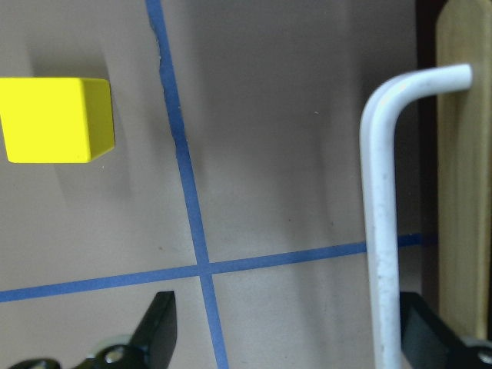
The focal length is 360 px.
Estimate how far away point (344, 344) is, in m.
0.320
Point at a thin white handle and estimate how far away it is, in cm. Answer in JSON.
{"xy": [380, 231], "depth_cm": 13.5}
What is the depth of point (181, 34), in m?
0.245
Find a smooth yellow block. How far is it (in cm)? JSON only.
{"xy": [57, 119], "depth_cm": 20.6}
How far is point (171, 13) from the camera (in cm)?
24.1
